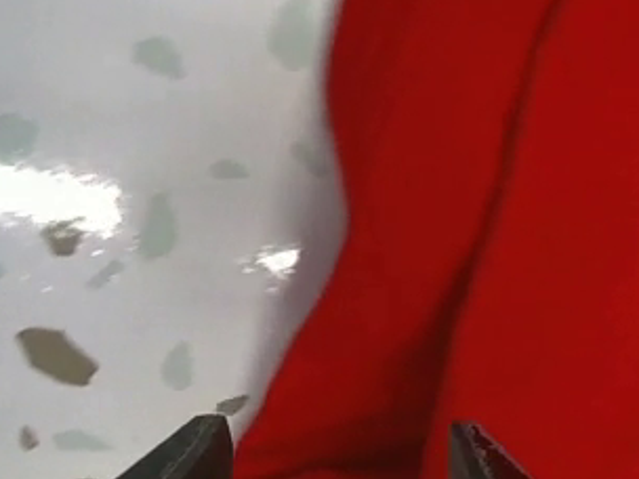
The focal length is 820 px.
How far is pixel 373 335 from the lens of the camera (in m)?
0.215

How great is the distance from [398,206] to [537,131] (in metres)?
0.040

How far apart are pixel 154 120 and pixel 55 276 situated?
0.046m

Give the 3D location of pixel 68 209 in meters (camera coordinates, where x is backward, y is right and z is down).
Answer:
(-0.200, -0.059, -0.007)

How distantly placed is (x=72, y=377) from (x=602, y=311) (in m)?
0.146

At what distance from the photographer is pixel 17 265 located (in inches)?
8.00

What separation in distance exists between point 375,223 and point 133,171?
0.196 feet

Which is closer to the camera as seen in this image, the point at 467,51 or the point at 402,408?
the point at 467,51

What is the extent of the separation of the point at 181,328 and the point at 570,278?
106 millimetres

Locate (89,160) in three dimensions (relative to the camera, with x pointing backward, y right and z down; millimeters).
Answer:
(-197, -53, -18)

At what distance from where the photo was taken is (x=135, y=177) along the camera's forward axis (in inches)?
7.86

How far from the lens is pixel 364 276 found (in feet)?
0.691

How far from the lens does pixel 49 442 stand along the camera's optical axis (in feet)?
0.719

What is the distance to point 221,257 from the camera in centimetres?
20.9

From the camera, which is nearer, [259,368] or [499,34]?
[499,34]

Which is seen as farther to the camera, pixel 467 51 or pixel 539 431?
pixel 539 431

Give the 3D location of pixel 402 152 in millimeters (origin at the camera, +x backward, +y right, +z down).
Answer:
(-202, 21, -21)

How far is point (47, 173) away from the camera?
0.197m

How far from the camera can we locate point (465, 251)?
0.212 meters

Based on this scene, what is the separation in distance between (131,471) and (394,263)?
4.36 inches

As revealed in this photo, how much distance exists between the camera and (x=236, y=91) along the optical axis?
0.196m
